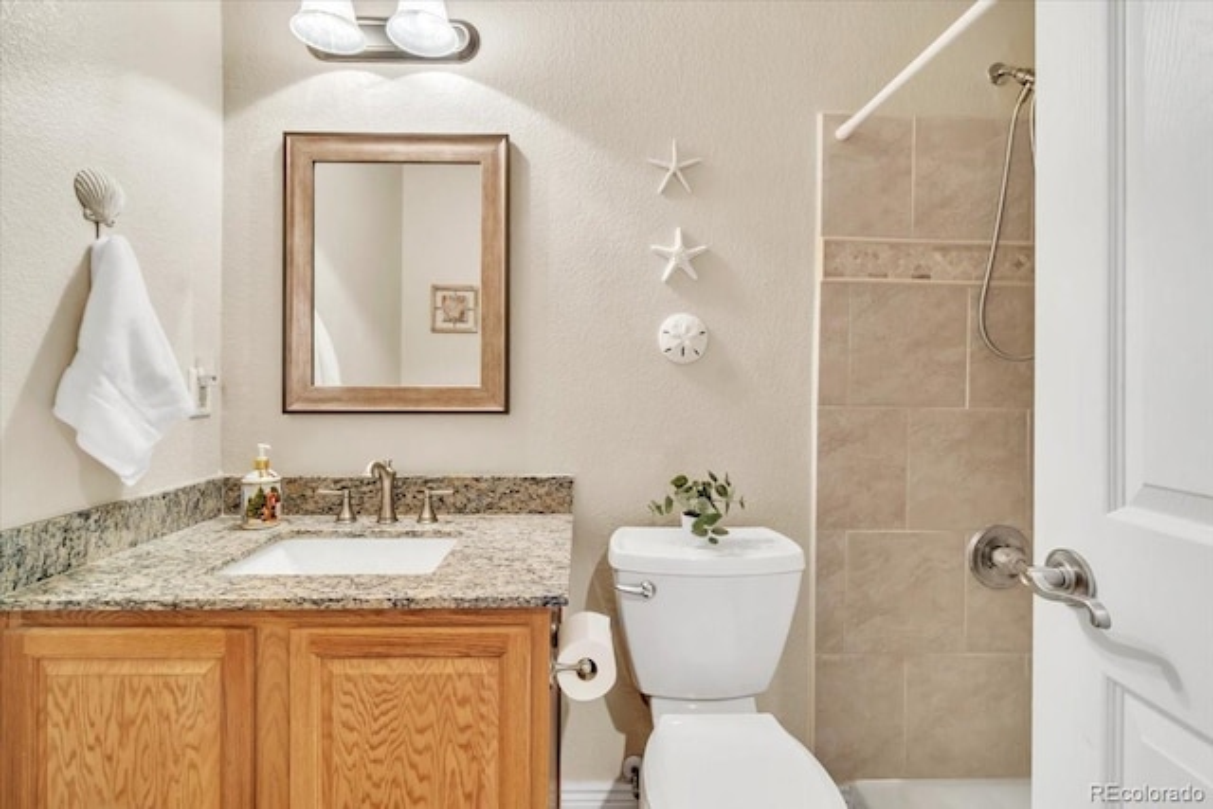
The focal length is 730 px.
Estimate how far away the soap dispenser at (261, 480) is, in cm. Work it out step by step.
Endpoints: (261, 443), (261, 527)
Physical span ~ 20.3 cm
Span in the image = 527 - 443 = 84 px
Distance from the camera = focal length * physical span / span in the image = 730 * 20.3 / 84 = 176.4 cm
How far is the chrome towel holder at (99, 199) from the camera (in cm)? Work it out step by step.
Endpoints: (78, 172), (114, 226)
Physical span ~ 12.6 cm
Span in the image = sqrt((114 - 78)**2 + (226 - 172)**2) = 65 px
Distance from the camera = focal length * physical span / span in the image = 730 * 12.6 / 65 = 141.5 cm
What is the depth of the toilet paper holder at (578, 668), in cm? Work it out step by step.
Endpoints: (551, 669), (597, 669)
Physical span ~ 8.3 cm
Span in the image = 597 - 551 = 46 px
Distance from the camera = focal length * physical span / span in the image = 730 * 8.3 / 46 = 131.7 cm
